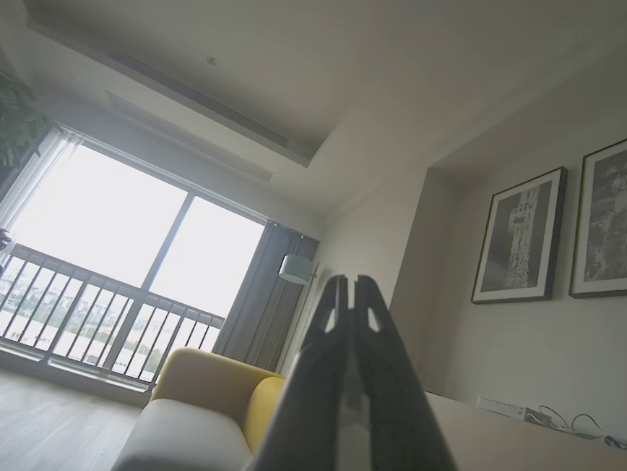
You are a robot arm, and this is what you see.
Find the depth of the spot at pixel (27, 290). About 284.9 centimetres.
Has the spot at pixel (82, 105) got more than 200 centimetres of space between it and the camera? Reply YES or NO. YES.
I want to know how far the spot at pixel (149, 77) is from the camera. About 257.1 centimetres.
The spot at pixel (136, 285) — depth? About 313.4 centimetres.
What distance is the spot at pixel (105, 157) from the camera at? About 323.2 centimetres.
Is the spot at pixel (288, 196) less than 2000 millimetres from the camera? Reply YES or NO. NO.
